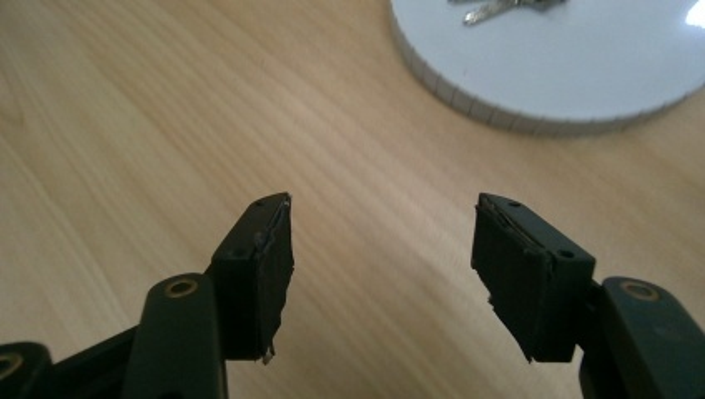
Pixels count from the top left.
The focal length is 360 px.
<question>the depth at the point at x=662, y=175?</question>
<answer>Close to 158 mm.</answer>
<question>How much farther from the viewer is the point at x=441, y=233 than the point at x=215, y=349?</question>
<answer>Roughly 110 mm.</answer>
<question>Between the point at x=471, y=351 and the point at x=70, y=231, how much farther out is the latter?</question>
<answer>By about 40 mm.</answer>
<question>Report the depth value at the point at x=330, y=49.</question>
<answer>199 mm or so.</answer>
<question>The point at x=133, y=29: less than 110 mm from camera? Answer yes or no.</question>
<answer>no</answer>
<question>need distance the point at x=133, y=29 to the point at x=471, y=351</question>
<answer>It's about 261 mm.</answer>
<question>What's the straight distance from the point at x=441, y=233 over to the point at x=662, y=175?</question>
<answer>Roughly 100 mm in a straight line.</answer>
